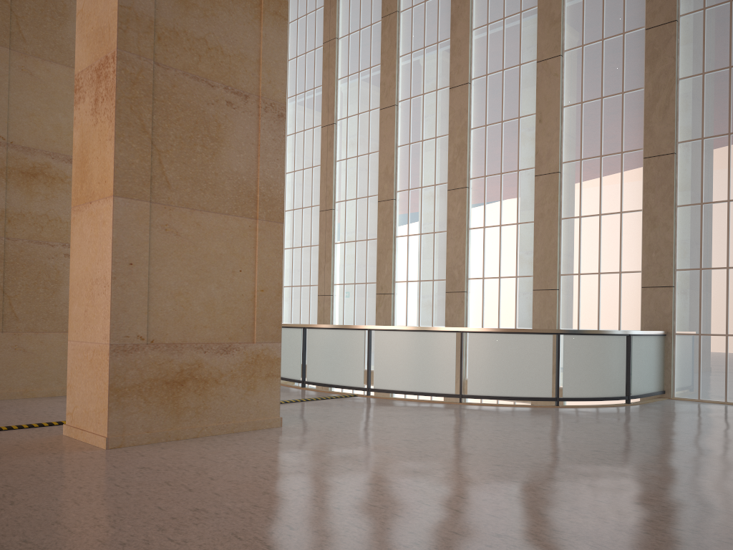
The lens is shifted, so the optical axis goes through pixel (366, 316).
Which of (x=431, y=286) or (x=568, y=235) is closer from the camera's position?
(x=568, y=235)

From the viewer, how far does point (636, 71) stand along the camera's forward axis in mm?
17500

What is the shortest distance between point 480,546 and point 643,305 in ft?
45.1

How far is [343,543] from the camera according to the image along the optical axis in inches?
205

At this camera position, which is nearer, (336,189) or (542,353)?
(542,353)

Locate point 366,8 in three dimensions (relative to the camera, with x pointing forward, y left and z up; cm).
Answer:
(2485, -1, 1206)

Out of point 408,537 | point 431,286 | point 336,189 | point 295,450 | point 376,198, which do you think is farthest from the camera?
point 336,189

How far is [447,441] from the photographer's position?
9.88 m

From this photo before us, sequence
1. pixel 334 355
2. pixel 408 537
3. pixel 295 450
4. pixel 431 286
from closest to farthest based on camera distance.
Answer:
pixel 408 537 → pixel 295 450 → pixel 334 355 → pixel 431 286

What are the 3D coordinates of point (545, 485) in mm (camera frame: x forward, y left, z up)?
(7232, -2039, -1933)

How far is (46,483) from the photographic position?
6.90 metres

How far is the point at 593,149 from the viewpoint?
1830 cm

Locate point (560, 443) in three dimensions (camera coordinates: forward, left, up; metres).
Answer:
(9.88, -3.02, -1.98)

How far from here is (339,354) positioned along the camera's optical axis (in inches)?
645

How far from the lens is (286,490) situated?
6825 millimetres

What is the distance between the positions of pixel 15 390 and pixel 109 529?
10.2 m

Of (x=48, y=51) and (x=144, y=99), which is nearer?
(x=144, y=99)

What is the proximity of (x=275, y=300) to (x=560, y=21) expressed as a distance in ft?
45.5

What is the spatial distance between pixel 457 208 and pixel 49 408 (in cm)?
1398

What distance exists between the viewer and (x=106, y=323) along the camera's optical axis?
8888 millimetres

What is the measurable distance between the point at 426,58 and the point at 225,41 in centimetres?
1415

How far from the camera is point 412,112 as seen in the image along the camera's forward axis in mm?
23090

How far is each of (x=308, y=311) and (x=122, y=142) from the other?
714 inches
